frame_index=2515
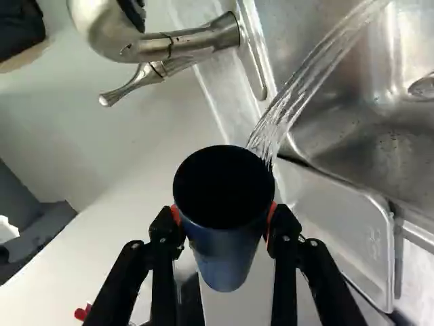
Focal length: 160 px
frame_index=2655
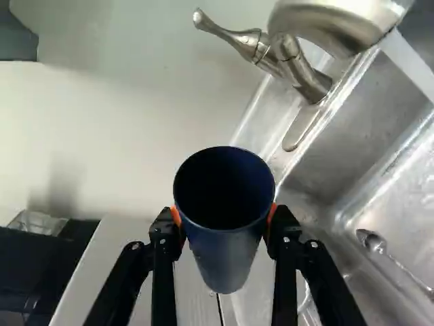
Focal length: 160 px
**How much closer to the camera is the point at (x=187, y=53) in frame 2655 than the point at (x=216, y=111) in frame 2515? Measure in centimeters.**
6.4 centimeters

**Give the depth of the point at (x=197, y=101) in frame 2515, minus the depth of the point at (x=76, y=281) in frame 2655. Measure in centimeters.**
12.6 centimeters

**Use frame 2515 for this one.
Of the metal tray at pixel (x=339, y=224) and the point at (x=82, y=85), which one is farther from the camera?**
the point at (x=82, y=85)

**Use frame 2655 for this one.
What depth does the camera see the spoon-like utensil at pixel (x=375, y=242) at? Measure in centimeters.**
about 33.3 centimeters

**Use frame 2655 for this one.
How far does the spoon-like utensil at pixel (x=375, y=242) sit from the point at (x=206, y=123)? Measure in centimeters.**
about 46.2 centimeters

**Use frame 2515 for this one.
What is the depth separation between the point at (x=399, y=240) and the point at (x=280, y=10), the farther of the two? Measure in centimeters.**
about 6.0 centimeters

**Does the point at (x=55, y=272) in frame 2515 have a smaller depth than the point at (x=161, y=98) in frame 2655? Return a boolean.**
false

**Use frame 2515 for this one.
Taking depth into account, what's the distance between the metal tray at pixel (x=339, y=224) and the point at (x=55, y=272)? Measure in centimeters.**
about 73.3 centimeters

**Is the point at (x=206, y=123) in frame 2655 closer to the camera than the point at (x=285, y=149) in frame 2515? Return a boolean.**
false

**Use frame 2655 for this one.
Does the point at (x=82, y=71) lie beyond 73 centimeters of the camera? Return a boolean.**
false

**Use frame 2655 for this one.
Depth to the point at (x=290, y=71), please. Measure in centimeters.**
about 25.5 centimeters

